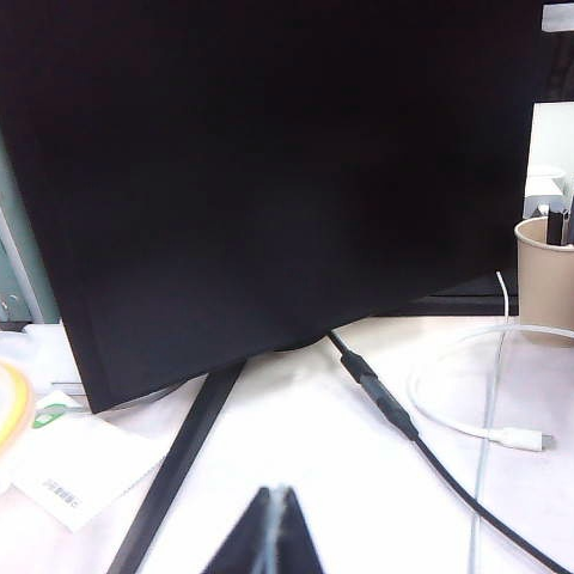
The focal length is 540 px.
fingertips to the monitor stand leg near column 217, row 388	0.33 m
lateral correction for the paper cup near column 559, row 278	right
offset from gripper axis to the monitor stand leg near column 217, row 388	left: 0.08 m; down: 0.19 m
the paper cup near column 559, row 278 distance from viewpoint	0.42 m
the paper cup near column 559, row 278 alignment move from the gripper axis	right: 0.18 m; down: 0.12 m
